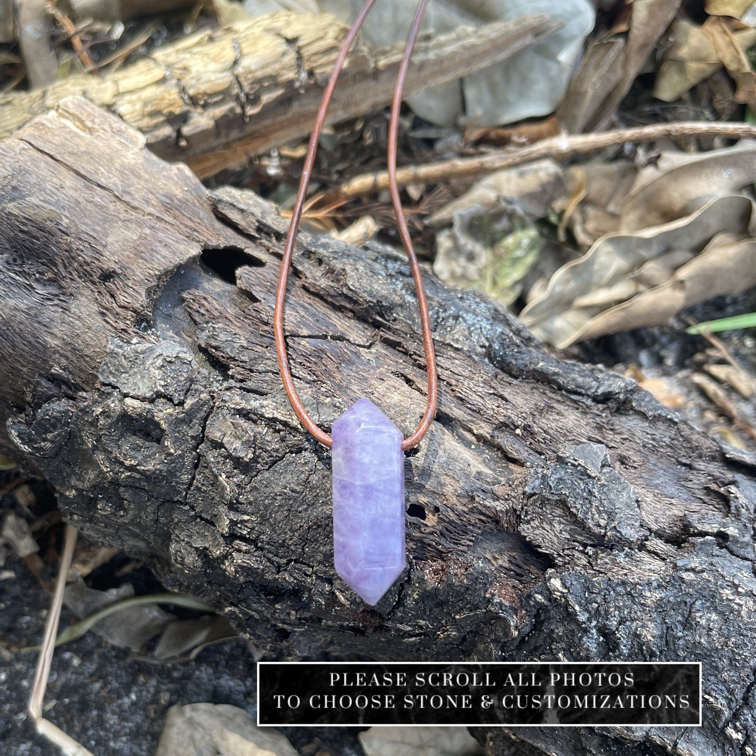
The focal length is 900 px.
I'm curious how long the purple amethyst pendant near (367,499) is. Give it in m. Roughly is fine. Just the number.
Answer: 0.03
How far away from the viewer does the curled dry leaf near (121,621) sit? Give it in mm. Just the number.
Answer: 183
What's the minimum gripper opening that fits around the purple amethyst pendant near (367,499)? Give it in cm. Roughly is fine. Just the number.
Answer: 1
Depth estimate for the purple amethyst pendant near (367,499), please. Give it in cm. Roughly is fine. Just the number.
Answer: 15
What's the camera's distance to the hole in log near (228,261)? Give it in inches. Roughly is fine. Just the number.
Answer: 7
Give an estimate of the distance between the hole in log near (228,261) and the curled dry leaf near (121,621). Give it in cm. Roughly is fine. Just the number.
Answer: 8
